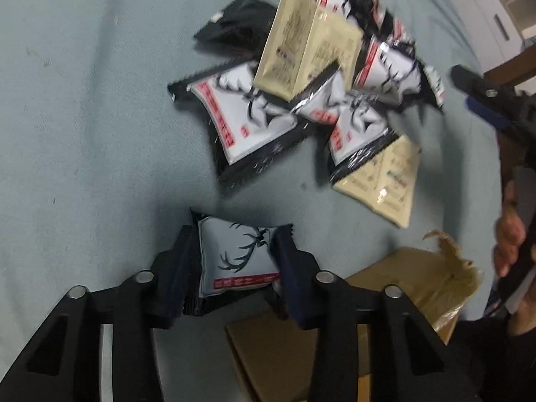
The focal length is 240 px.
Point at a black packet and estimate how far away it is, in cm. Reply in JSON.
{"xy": [241, 111], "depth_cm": 11.0}
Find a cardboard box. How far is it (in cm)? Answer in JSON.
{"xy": [272, 353], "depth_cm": 8.9}
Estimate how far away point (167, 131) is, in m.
0.124
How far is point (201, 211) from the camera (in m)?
0.125
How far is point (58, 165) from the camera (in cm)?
10.7
